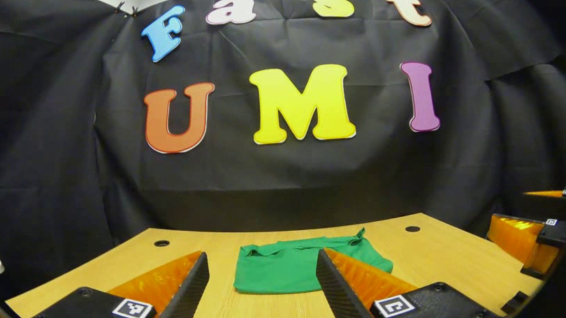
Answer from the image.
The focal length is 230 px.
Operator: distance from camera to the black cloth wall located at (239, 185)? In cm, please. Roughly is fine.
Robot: Depth: 72 centimetres.
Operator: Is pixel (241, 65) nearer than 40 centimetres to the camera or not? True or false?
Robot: false
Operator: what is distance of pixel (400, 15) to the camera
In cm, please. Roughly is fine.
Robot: The depth is 74 centimetres.
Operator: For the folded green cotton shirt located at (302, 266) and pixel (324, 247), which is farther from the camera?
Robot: My answer is pixel (324, 247).
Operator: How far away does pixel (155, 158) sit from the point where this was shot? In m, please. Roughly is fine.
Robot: The depth is 0.73 metres.
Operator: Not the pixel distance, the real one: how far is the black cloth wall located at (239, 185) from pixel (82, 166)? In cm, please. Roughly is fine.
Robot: About 66 centimetres.
